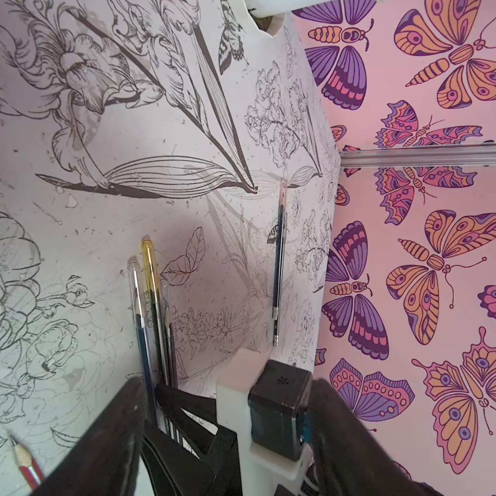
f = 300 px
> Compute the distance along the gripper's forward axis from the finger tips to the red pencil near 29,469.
29 millimeters.
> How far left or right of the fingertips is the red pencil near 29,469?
Left: 113 millimeters.
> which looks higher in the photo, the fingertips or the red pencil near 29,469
The fingertips.
